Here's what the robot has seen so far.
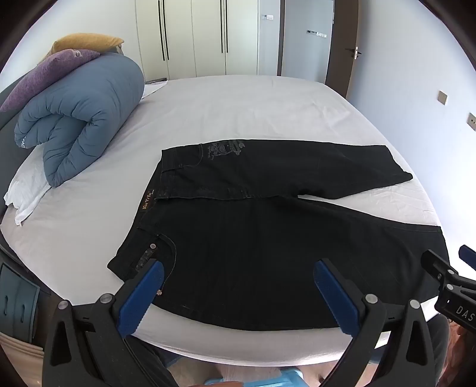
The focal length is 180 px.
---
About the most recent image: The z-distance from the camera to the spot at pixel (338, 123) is 0.610 m.
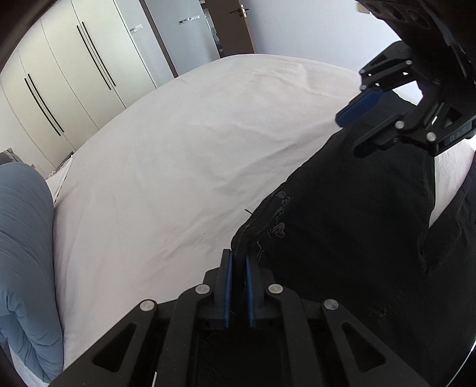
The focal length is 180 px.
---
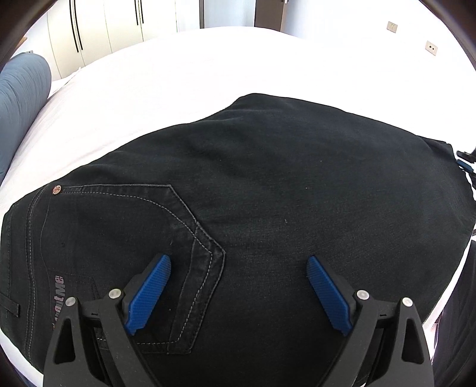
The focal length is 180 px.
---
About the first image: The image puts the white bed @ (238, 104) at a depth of 0.717 m.
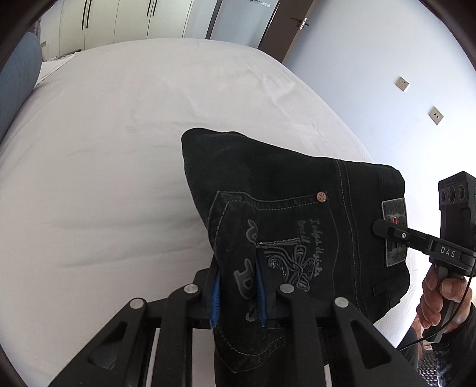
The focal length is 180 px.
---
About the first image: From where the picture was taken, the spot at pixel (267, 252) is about 0.272 m away.
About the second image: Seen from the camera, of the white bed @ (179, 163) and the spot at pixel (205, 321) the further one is the white bed @ (179, 163).
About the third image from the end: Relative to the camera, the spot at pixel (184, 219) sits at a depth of 0.264 m.
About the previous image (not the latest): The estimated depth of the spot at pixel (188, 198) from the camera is 0.137 m.
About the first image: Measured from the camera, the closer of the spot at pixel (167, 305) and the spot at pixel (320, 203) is the spot at pixel (167, 305).
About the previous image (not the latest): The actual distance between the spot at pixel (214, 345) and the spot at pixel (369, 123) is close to 0.283 m.
